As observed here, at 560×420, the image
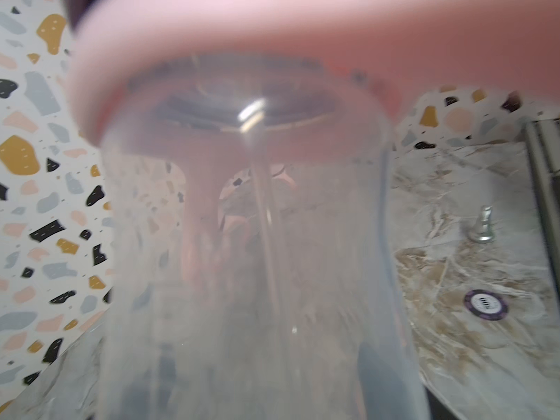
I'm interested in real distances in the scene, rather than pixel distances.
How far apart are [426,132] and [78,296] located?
0.948 meters

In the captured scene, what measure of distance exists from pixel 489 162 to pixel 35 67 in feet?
2.984

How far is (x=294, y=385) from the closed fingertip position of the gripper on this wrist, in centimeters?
24.2

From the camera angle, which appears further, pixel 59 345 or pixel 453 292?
pixel 59 345

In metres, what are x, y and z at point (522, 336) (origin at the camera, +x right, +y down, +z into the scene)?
(0.274, 0.134, 0.280)

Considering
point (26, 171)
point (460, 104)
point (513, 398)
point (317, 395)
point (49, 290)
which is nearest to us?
point (317, 395)

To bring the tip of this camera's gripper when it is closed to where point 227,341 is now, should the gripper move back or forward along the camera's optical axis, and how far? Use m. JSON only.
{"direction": "forward", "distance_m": 0.232}

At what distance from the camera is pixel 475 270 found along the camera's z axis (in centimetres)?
35.3

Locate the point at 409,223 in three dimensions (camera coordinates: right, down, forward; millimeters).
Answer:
(239, 25, 456)

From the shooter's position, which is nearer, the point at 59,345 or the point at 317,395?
the point at 317,395

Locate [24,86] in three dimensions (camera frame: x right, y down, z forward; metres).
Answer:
(-0.464, -0.211, 0.400)

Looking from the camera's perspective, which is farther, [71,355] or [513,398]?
[71,355]

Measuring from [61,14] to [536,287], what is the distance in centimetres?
88.1

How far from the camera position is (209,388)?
0.312 meters

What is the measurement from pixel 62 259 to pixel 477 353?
2.318 ft

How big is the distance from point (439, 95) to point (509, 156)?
8.18 inches

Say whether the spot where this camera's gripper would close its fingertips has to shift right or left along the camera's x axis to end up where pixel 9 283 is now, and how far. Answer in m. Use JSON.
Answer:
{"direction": "left", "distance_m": 0.494}

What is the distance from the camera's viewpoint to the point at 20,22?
15.51 inches

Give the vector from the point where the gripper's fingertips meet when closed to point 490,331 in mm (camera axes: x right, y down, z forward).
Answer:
(255, 82, 198)

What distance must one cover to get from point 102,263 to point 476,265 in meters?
0.720

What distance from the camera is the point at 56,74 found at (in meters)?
0.436

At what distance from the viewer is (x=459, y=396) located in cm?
25.2

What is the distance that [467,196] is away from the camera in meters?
0.470

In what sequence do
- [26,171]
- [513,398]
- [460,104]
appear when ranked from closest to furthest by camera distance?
[513,398] < [26,171] < [460,104]

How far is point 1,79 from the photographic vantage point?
0.377m

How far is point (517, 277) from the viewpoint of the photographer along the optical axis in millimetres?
331

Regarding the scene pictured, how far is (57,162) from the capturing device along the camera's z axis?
0.442 m
